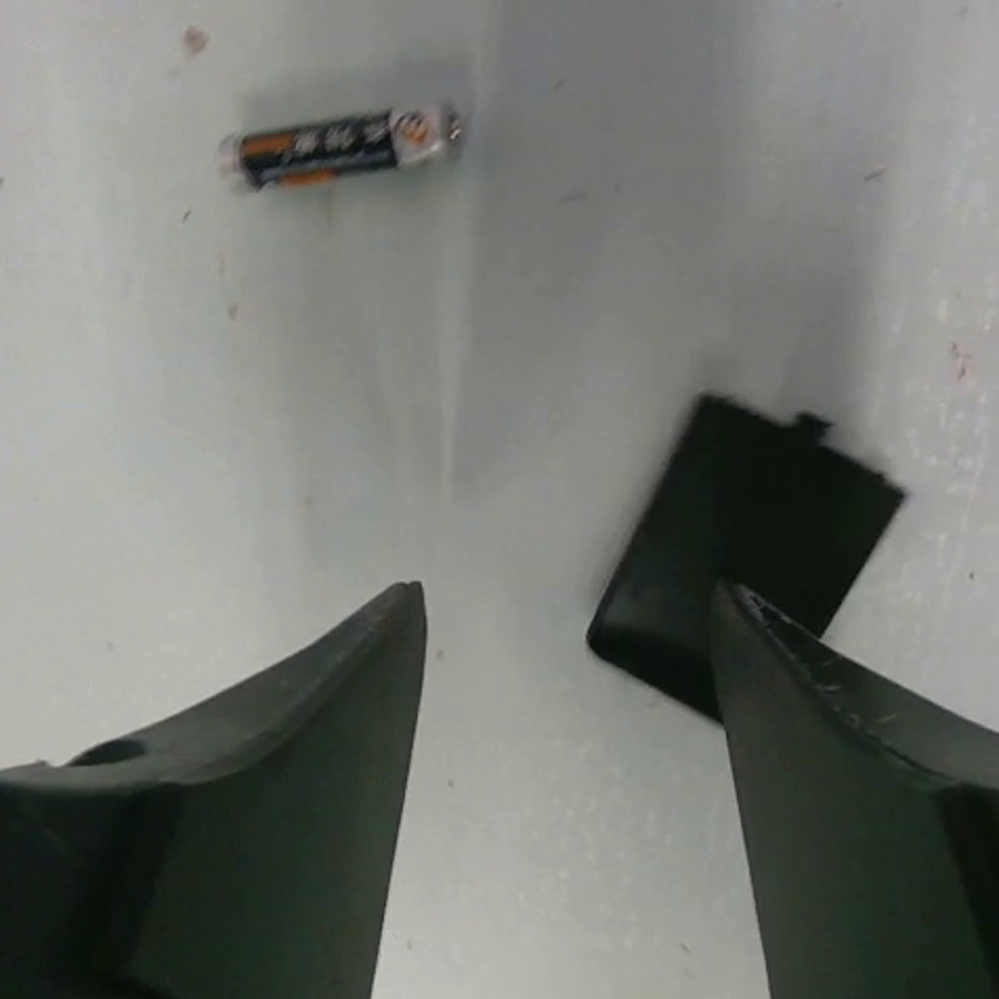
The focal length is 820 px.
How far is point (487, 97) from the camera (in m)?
0.139
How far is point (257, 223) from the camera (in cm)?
15.4
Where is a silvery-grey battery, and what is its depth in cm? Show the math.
Location: (399, 137)
Edge pixels: (221, 167), (463, 128)
Span in pixels = √((463 - 221)² + (167 - 128)²) = 245 px
True span ≈ 4.4 cm
Distance from the camera = focal length × true span / span in pixels = 820 × 4.4 / 245 = 14.7 cm
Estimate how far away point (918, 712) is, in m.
0.087
